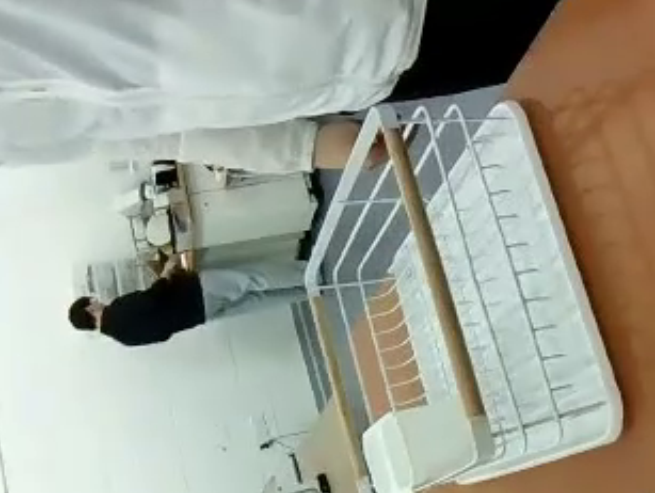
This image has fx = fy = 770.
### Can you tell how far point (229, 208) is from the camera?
4.77 meters

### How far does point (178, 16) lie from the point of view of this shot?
0.72 meters

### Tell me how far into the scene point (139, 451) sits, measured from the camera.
5.02 meters

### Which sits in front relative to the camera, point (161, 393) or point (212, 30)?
point (212, 30)

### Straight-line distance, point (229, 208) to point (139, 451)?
1.76 meters

